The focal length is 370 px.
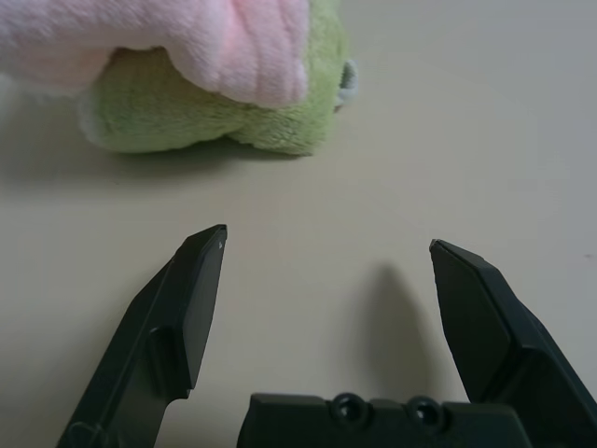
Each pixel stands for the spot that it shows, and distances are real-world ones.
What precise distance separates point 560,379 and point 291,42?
119 mm

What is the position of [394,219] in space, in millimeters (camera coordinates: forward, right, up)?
(171, 44, 3)

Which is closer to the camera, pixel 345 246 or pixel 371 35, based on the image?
pixel 345 246

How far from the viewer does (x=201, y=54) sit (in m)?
0.113

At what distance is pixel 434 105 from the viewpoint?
0.204 m

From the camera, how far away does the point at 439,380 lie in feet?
0.451

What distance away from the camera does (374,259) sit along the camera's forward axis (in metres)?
0.162

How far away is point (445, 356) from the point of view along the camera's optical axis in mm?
141

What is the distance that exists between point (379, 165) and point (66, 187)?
0.520ft

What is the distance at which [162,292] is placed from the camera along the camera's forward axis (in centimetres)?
8.7

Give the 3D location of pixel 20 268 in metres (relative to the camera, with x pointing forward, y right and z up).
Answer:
(0.162, -0.123, -0.018)

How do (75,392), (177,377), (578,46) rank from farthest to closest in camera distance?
(578,46)
(75,392)
(177,377)

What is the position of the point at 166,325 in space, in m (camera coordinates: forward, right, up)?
(0.078, -0.028, -0.021)

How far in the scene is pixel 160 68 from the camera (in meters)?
0.155

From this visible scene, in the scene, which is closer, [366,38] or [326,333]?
[326,333]

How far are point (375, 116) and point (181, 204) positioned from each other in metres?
0.114

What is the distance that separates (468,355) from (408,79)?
16.9 centimetres

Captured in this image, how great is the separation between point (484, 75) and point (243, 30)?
156 millimetres

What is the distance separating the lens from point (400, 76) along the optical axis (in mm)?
217

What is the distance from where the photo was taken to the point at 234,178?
186 millimetres

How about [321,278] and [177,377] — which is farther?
[321,278]

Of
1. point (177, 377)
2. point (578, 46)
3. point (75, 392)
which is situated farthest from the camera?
point (578, 46)

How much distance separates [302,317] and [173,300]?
0.247 feet
